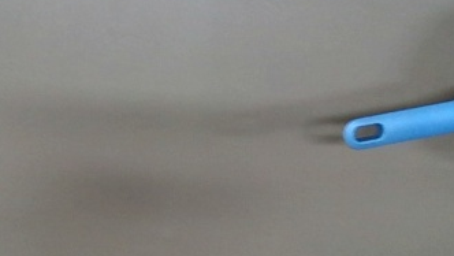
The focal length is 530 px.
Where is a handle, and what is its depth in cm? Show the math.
Pixel: (425, 122)
Endpoints: (426, 104), (434, 136)
Size in the image = √((434 − 426)² + (136 − 104)²) = 33 px
Actual size ≈ 3.0 cm
Distance from the camera = focal length × actual size ÷ size in the image = 530 × 3.0 ÷ 33 = 48.2 cm
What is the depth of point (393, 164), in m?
0.586
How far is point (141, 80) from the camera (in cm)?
57.1
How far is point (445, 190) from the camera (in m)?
0.591
